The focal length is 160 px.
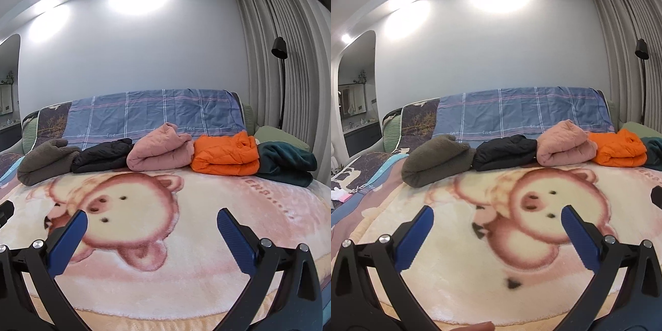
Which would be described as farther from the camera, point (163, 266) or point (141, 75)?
point (141, 75)

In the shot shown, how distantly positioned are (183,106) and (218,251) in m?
1.172

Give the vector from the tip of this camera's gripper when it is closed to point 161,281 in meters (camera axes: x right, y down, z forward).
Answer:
(0.006, 0.130, 0.051)

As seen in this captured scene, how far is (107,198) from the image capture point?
1.213 ft

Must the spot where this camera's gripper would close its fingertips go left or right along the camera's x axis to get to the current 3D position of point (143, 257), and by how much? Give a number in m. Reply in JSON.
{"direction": "left", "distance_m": 0.025}

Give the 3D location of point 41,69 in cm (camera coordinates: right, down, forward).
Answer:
(-138.2, -111.1, 108.7)

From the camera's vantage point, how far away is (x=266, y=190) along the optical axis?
0.357m

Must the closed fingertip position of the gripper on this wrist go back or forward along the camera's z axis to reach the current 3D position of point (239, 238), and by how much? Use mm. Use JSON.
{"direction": "back", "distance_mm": 52}

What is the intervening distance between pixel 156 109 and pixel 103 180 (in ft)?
2.943

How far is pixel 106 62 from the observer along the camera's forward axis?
1.183 m

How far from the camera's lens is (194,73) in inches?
51.34

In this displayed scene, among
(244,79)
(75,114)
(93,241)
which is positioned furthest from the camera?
(244,79)

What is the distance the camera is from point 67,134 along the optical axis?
1.094 metres

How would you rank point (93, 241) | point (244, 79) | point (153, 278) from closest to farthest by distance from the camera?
point (153, 278) < point (93, 241) < point (244, 79)

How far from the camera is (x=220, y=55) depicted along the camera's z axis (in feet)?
4.106

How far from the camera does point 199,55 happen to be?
1241 mm

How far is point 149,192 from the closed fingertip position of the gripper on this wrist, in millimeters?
267

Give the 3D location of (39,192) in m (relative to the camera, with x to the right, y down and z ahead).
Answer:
(-0.412, 0.088, 0.386)

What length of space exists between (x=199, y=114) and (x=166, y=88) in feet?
1.346

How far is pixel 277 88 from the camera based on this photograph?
39.54 inches

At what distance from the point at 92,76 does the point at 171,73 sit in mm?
766

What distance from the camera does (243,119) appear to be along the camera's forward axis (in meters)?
1.243

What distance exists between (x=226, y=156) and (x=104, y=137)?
962 mm

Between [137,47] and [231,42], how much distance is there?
1.017 metres

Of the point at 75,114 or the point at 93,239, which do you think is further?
the point at 75,114

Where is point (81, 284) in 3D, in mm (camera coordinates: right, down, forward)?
(-123, 181, 157)
